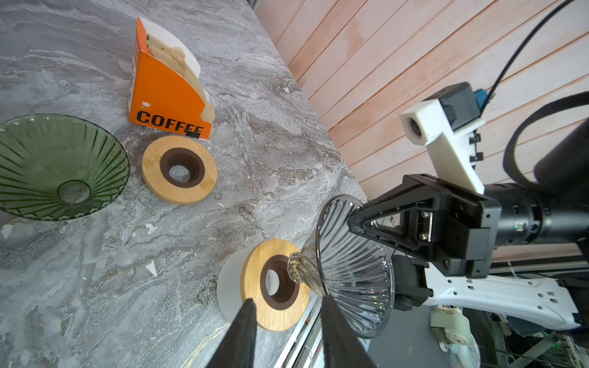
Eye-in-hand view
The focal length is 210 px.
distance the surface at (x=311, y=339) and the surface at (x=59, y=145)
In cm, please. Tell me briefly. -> The distance is about 42.9 centimeters.
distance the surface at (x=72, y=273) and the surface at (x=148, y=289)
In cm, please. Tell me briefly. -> The distance is about 7.5 centimeters.
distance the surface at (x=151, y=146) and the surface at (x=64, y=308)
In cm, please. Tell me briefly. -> The distance is about 18.9 centimeters.
